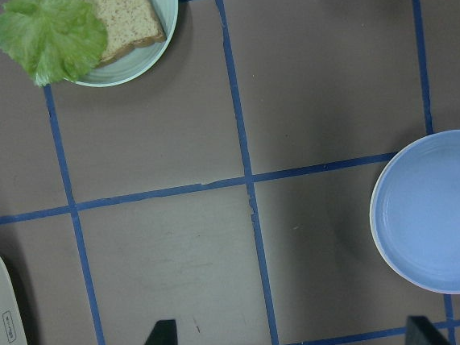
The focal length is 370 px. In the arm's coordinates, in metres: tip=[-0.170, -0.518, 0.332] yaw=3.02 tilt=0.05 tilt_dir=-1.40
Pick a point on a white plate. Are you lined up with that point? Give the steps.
White plate: pixel (140, 60)
Where the gripper would land: (275, 219)
Offset right in the image ≈ -0.168 m
Offset up in the image ≈ 0.210 m
Image right, in the arm's axes = (cos(yaw), sin(yaw)) = (cos(3.02), sin(3.02)) = (-0.993, 0.121)
Image up, in the arm's axes = (-sin(yaw), cos(yaw)) = (-0.121, -0.993)
Move = offset right × image right + offset up × image up = -0.168 × (-0.993, 0.121) + 0.210 × (-0.121, -0.993) = (0.141, -0.229) m
Goal = tip + move = (-0.170, -0.518) + (0.141, -0.229) = (-0.029, -0.747) m
Length of the move = √(0.141² + (-0.229)²) = 0.269 m
Lined up (within 0.02 m)? 0.269 ≥ 0.02, so no
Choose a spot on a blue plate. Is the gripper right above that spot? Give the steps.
Blue plate: pixel (443, 202)
Where the gripper would land: (275, 219)
Offset right in the image ≈ 0.219 m
Offset up in the image ≈ 0.019 m
Image right, in the arm's axes = (cos(yaw), sin(yaw)) = (cos(3.02), sin(3.02)) = (-0.993, 0.121)
Image up, in the arm's axes = (-sin(yaw), cos(yaw)) = (-0.121, -0.993)
Move = offset right × image right + offset up × image up = 0.219 × (-0.993, 0.121) + 0.019 × (-0.121, -0.993) = (-0.220, 0.008) m
Goal = tip + move = (-0.170, -0.518) + (-0.220, 0.008) = (-0.390, -0.510) m
Length of the move = √((-0.220)² + 0.008²) = 0.220 m
Lined up (within 0.02 m)? 0.220 ≥ 0.02, so no
